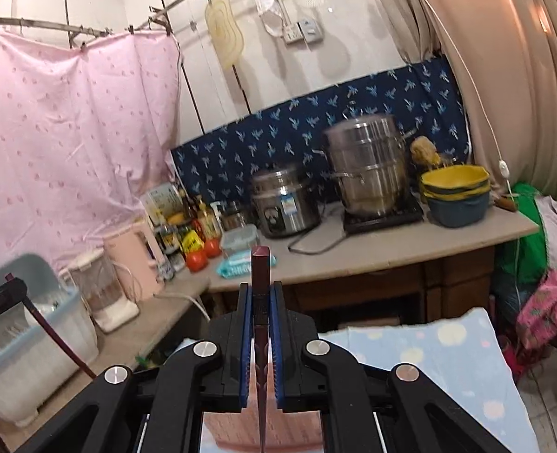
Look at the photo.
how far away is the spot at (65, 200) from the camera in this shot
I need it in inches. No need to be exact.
32
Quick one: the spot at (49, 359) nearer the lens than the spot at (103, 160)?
yes
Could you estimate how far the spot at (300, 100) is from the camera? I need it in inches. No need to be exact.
47
